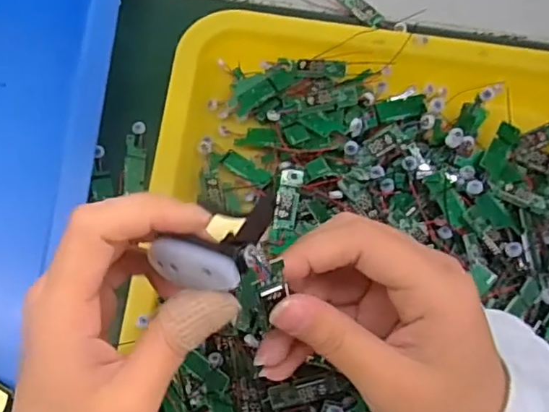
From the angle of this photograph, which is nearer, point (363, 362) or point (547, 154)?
point (363, 362)

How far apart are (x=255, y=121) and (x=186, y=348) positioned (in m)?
0.20

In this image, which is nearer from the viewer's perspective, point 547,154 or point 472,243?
point 472,243

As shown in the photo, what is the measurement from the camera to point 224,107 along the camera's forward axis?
370mm

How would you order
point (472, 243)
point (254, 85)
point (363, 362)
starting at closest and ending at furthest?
1. point (363, 362)
2. point (472, 243)
3. point (254, 85)

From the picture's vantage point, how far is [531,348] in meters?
0.28

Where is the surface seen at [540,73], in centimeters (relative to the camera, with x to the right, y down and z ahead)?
(15.2, -7.6, 38.1)

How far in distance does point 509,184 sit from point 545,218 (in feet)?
0.09

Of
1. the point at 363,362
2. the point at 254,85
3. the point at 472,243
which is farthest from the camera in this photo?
the point at 254,85

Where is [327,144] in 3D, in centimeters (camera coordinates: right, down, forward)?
(2.8, -3.5, 36.1)

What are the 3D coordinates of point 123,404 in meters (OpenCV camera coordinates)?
(-0.052, 0.067, 0.184)

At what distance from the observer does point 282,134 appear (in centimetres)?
36.1

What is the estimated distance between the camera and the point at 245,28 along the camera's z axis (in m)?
0.38

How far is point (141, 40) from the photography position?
399 millimetres

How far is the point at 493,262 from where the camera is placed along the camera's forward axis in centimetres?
34.2

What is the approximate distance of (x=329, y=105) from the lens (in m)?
0.36

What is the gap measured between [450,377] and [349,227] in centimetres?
6.3

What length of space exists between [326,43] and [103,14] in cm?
13.8

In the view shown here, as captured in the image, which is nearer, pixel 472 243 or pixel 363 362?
pixel 363 362

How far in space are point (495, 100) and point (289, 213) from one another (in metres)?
0.15

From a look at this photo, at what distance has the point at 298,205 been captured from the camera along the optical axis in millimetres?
341

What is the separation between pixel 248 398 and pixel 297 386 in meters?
0.03

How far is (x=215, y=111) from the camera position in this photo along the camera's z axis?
367 mm
